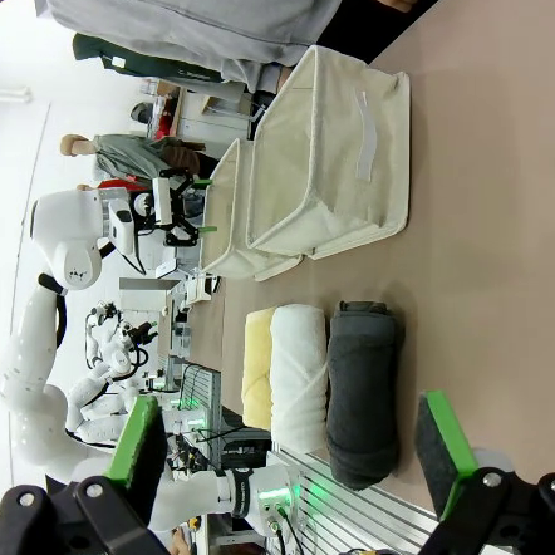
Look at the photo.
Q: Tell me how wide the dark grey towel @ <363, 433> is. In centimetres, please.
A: I'd estimate 7.2 centimetres.
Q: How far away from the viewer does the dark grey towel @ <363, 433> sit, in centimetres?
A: Close to 46.8 centimetres.
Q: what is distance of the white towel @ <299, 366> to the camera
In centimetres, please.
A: Somewhere near 64.1 centimetres.
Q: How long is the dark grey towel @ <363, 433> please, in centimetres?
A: It measures roughly 21.1 centimetres.
